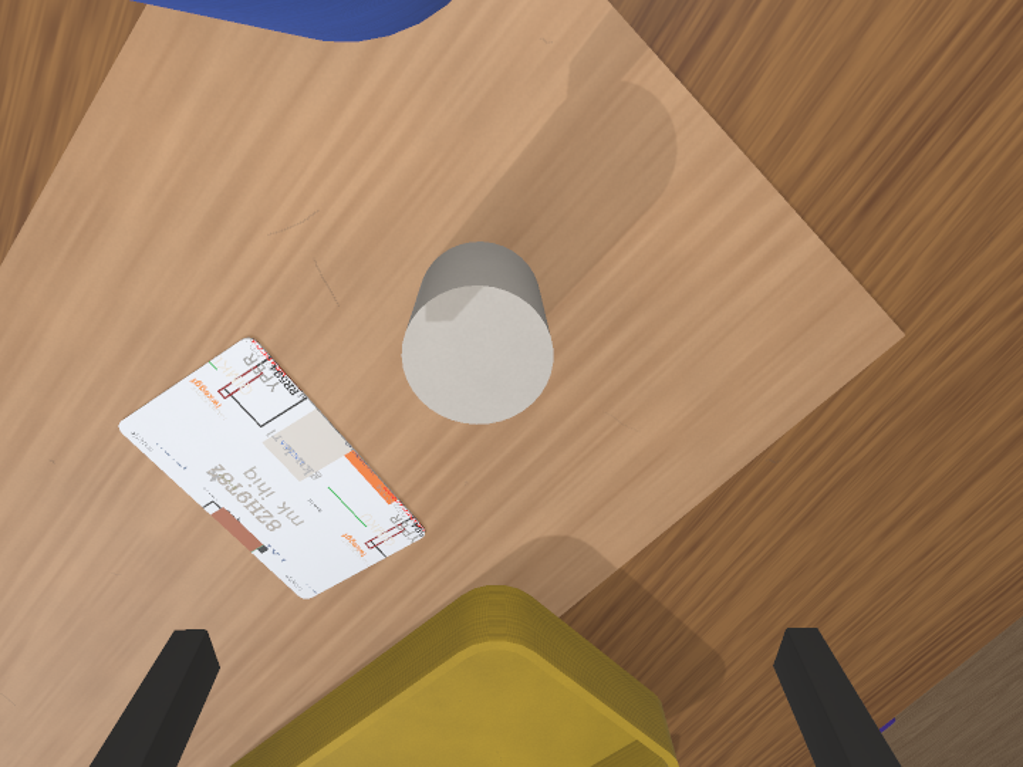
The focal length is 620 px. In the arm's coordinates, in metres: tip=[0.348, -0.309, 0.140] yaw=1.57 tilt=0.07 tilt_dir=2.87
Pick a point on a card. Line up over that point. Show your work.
Card: pixel (273, 470)
Spot straight below the gripper: (494, 408)
Gap right in the image ≈ -0.070 m
Gap up in the image ≈ -0.022 m
Image right, in the arm's axes = (cos(yaw), sin(yaw)) = (cos(1.57), sin(1.57)) = (0.001, 1.000)
Image up, in the arm's axes = (-sin(yaw), cos(yaw)) = (-1.000, 0.001)
Move = gap right · image right + gap up · image up = -0.070 · (0.001, 1.000) + (-0.022) · (-1.000, 0.001) = (0.022, -0.070) m
Target = tip + move = (0.348, -0.309) + (0.022, -0.070) = (0.370, -0.379) m
Distance to move = √(0.022² + (-0.070)²) = 0.073 m
Lined up to begin with (within 0.02 m)? 0.073 ≥ 0.02, so no
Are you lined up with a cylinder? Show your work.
Cylinder: pixel (478, 335)
Spot straight below the gripper: (494, 408)
Gap right in the image ≈ -0.004 m
Gap up in the image ≈ 0.039 m
Image right, in the arm's axes = (cos(yaw), sin(yaw)) = (cos(1.57), sin(1.57)) = (0.001, 1.000)
Image up, in the arm's axes = (-sin(yaw), cos(yaw)) = (-1.000, 0.001)
Move = gap right · image right + gap up · image up = -0.004 · (0.001, 1.000) + 0.039 · (-1.000, 0.001) = (-0.039, -0.004) m
Target = tip + move = (0.348, -0.309) + (-0.039, -0.004) = (0.309, -0.313) m
Distance to move = √((-0.039)² + (-0.004)²) = 0.039 m
Lined up (within 0.02 m)? 0.039 ≥ 0.02, so no
